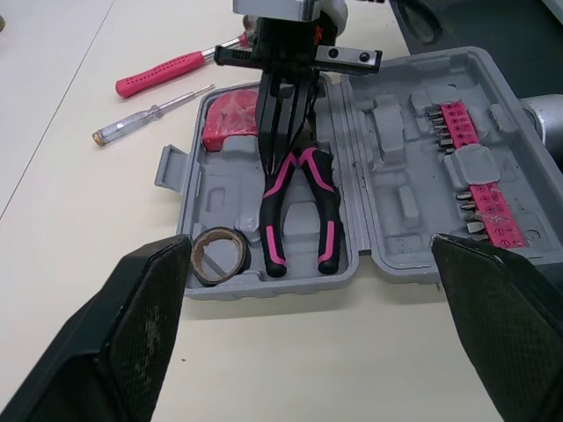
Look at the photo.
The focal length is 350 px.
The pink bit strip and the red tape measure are nineteen centimetres apart.
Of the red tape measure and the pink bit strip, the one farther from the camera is the red tape measure.
